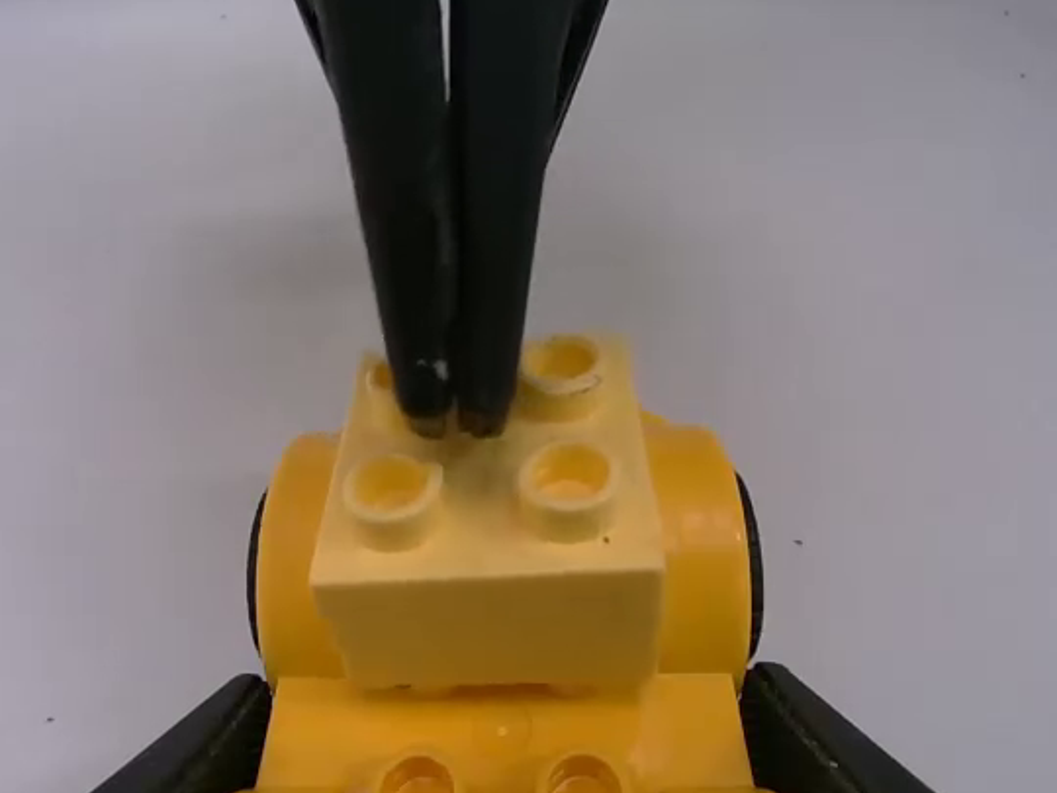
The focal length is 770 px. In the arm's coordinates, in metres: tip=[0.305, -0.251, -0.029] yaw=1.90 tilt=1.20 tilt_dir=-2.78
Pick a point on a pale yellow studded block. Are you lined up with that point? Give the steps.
Pale yellow studded block: pixel (496, 617)
Going straight down, the gripper lands at: (506, 715)
Error right in the image: about 0.001 m
Error up in the image: about -0.003 m
Image right, in the arm's axes = (cos(yaw), sin(yaw)) = (cos(1.90), sin(1.90)) = (-0.323, 0.946)
Image up, in the arm's axes = (-sin(yaw), cos(yaw)) = (-0.946, -0.323)
Move = error right * image right + error up * image up = 0.001 * (-0.323, 0.946) + (-0.003) * (-0.946, -0.323) = (0.003, 0.002) m
Target = tip + move = (0.305, -0.251) + (0.003, 0.002) = (0.308, -0.249) m
Length of the move = sqrt(0.003^2 + 0.002^2) = 0.004 m
Lined up (within 0.02 m)? 0.004 < 0.02, so yes
